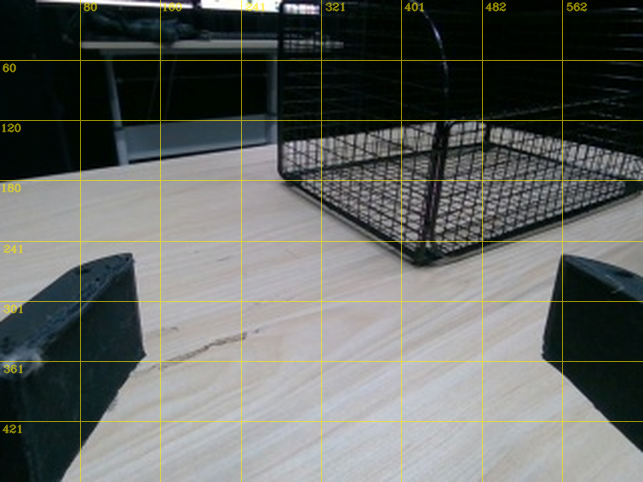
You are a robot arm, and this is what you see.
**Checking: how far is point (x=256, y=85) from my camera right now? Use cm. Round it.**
approx. 222 centimeters

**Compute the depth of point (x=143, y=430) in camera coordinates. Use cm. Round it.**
approx. 18 centimeters

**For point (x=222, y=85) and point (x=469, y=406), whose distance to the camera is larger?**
point (x=222, y=85)

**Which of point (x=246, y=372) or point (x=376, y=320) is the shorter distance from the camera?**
point (x=246, y=372)

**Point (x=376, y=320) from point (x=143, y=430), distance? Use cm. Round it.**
approx. 13 centimeters

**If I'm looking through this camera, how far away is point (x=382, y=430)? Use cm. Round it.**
approx. 18 centimeters

